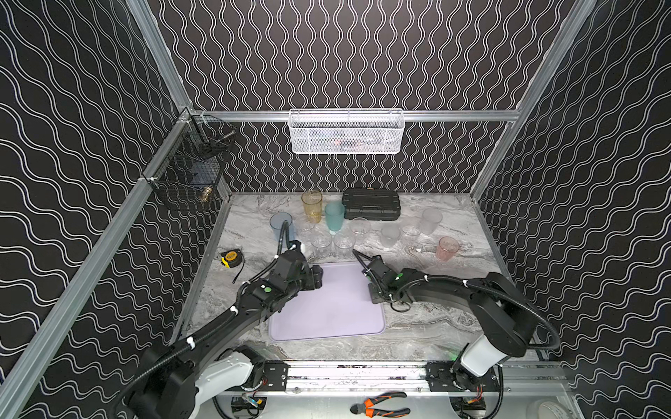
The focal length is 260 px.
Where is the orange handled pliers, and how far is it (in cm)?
(366, 407), 70.1 cm
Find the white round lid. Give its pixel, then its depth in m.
(544, 409), 0.714 m
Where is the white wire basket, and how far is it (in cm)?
(338, 131), 61.5 cm
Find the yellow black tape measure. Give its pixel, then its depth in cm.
(230, 258), 97.8 cm
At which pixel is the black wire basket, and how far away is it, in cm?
(186, 170), 95.2 cm
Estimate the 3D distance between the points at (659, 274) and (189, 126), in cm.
129.8
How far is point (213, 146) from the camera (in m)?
0.921
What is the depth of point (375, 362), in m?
0.792
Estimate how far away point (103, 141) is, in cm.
60.4
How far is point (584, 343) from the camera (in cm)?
69.5
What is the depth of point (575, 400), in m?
0.728
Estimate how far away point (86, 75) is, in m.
0.559
